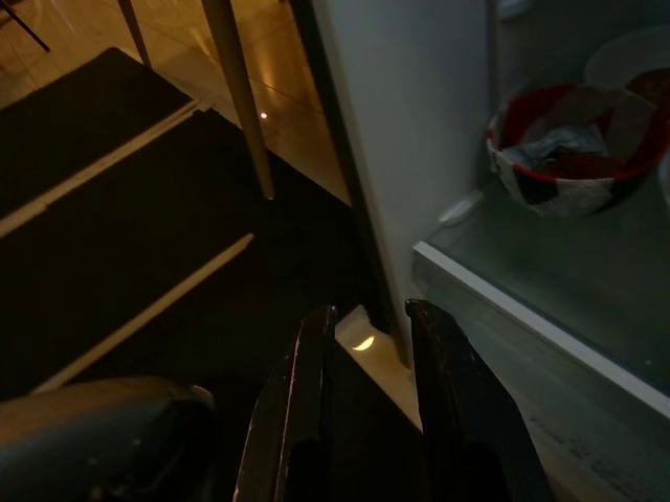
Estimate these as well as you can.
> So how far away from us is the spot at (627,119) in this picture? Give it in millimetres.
317 mm
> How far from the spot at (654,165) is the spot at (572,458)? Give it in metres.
0.269 m
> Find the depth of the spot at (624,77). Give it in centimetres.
33.3 cm
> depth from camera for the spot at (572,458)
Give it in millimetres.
381 mm
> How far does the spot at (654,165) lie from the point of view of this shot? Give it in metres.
0.266 m
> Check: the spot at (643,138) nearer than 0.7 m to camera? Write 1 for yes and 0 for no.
1
